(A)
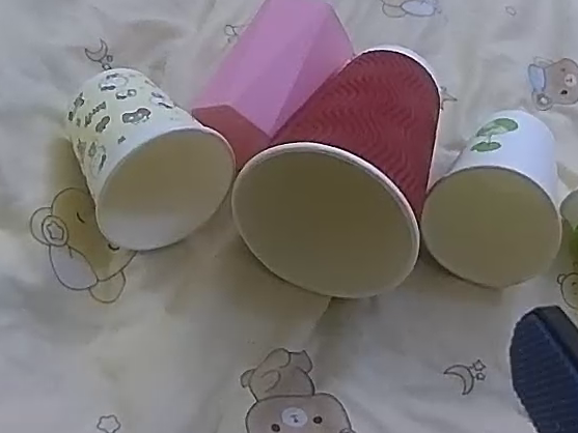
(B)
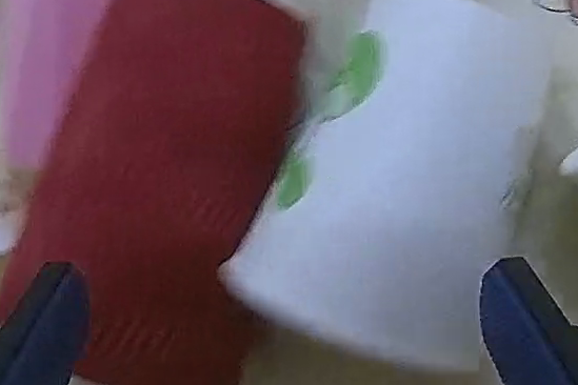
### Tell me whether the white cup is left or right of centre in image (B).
Right.

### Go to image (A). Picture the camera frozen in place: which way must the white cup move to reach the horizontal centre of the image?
Right.

